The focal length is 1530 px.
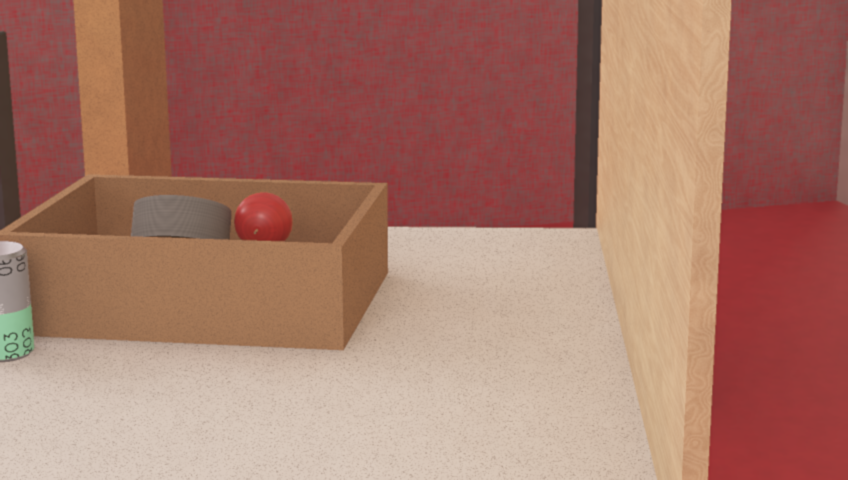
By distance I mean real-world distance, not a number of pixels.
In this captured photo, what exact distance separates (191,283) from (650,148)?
55.5 cm

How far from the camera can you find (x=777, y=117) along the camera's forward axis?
5259 mm

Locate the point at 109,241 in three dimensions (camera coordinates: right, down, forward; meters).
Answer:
(-0.352, 0.002, 1.708)

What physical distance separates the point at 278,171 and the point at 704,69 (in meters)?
3.768

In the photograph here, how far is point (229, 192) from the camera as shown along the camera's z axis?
1.977 meters

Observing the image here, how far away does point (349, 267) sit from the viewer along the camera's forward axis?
172.0cm

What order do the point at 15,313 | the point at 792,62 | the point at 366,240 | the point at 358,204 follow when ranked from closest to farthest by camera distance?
the point at 15,313, the point at 366,240, the point at 358,204, the point at 792,62

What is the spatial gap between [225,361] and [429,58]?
326.7 cm

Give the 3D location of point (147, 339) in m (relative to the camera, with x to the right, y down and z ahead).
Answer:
(-0.314, 0.113, 1.734)

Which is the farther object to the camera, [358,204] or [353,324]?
[358,204]

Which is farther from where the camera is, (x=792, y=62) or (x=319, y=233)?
(x=792, y=62)

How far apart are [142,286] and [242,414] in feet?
0.858

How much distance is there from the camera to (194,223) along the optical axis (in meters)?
1.742

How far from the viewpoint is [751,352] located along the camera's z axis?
389.9 cm

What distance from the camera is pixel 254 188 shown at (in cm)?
197.0

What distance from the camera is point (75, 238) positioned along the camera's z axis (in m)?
1.713

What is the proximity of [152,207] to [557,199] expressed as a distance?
135.73 inches

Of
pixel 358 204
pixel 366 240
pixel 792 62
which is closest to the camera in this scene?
pixel 366 240

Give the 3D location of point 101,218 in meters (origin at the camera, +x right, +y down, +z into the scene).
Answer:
(-0.425, -0.028, 2.012)

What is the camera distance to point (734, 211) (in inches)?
207.38

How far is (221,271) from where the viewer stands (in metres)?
1.699

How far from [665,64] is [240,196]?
789 mm
